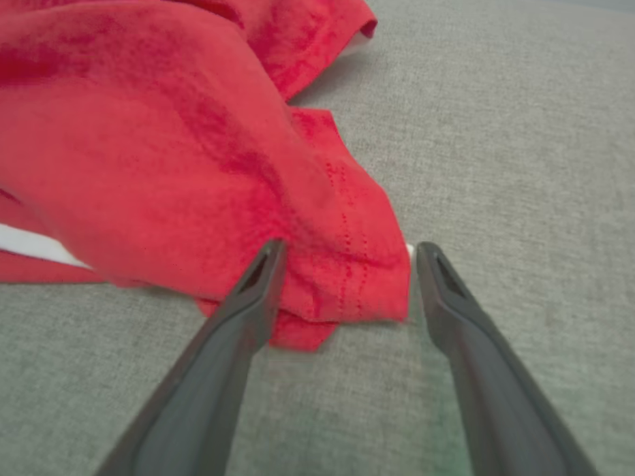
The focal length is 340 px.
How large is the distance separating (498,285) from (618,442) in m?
0.051

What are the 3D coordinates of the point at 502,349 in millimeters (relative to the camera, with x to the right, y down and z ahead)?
(39, 24, 67)

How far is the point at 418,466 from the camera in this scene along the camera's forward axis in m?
0.082

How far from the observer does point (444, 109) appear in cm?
14.9

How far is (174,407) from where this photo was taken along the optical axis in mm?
61

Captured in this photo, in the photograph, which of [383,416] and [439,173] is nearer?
[383,416]

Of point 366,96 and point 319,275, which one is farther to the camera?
point 366,96

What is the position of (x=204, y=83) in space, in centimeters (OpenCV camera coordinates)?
(-3.8, -5.2, 11.5)

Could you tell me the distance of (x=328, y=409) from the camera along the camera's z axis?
9.1cm

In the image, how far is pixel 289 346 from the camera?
0.101m

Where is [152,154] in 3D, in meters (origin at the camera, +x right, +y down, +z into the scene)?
(-0.055, -0.029, 0.118)

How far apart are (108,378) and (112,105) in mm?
92

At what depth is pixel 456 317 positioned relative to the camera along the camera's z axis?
0.076m

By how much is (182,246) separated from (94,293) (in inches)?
1.39

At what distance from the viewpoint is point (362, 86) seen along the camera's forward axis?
16.4 cm

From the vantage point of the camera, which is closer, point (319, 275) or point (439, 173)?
point (319, 275)

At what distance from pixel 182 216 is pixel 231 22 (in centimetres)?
7.6

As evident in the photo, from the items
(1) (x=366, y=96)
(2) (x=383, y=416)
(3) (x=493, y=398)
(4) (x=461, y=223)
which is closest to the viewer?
(3) (x=493, y=398)

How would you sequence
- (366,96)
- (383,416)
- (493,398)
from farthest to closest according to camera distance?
(366,96)
(383,416)
(493,398)

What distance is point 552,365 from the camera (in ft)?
0.290

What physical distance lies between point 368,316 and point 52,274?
0.357 ft

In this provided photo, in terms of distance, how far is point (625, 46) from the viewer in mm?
176

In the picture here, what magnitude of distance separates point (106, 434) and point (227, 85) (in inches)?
4.29
